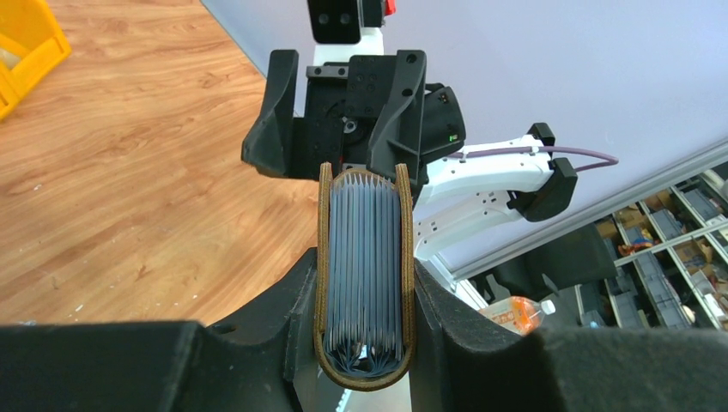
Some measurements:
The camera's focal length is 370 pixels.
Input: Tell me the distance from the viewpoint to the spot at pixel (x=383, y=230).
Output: 0.126 m
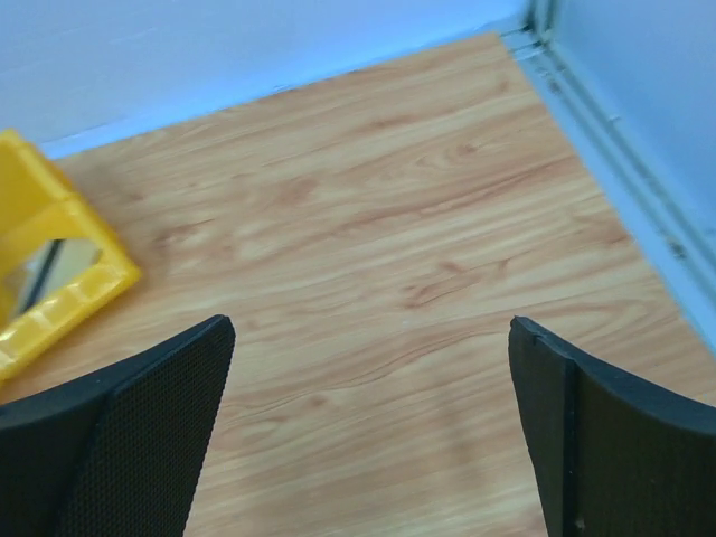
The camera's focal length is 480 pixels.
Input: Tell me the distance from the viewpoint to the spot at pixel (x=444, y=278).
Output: 0.367 m
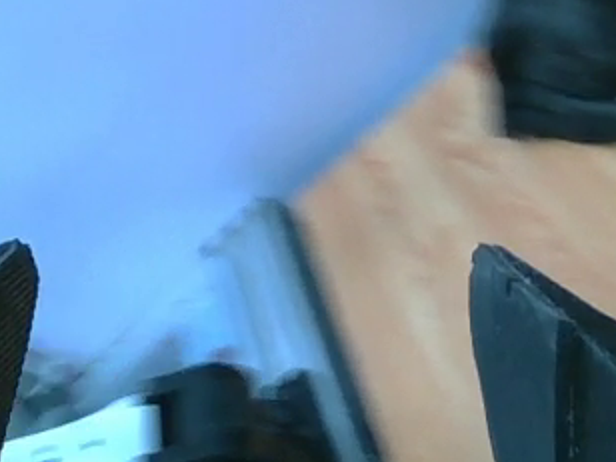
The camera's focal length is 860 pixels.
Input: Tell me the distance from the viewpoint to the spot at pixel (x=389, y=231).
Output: 0.702 m
